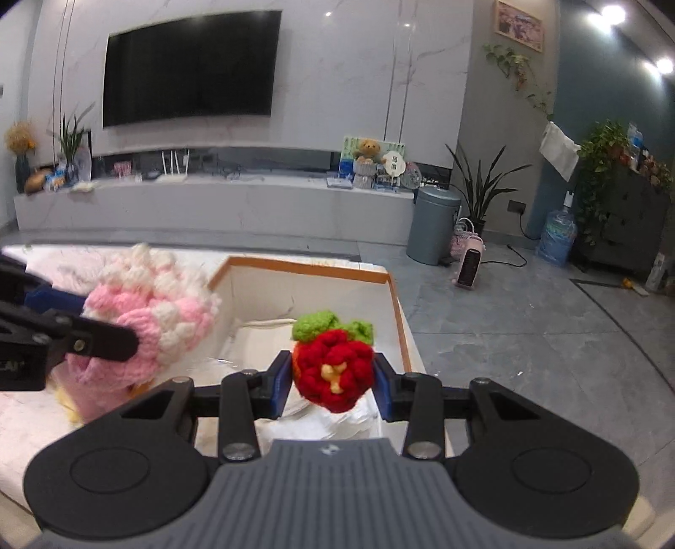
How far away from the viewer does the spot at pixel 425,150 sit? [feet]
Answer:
about 6.0 ft
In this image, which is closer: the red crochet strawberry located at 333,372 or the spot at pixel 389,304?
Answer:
the red crochet strawberry located at 333,372
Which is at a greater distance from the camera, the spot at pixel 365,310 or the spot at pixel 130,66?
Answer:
the spot at pixel 130,66
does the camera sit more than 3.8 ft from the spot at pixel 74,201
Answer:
yes
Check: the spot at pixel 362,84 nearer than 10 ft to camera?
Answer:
yes
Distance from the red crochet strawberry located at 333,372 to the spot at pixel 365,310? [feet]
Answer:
about 0.9 ft
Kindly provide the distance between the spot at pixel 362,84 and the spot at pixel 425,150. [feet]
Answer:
about 1.9 ft
